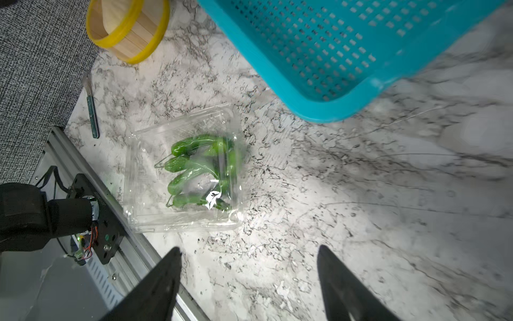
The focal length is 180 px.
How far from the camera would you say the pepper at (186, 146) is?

Maybe 26.2 centimeters.

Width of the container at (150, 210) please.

I'd say 17.6 centimeters.

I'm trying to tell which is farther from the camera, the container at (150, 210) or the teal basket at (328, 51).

The farther one is the container.

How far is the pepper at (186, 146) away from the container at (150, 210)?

It comes to 13.6 centimeters.

